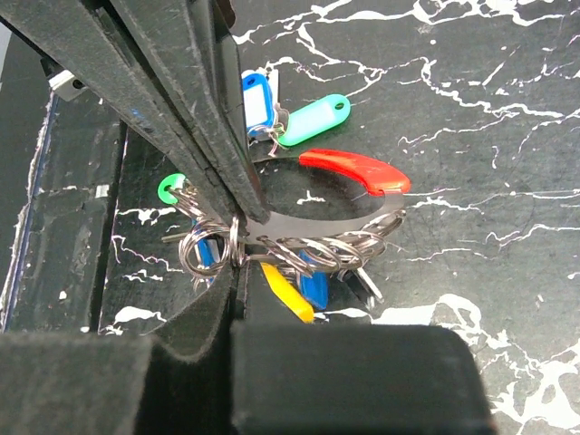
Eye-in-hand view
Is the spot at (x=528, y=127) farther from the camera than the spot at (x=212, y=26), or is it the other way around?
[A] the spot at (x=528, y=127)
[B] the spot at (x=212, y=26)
[A]
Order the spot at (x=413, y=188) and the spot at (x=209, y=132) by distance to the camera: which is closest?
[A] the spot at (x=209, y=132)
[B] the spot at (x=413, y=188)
[A]
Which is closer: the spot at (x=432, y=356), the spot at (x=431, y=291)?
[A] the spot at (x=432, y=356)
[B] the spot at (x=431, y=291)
[A]
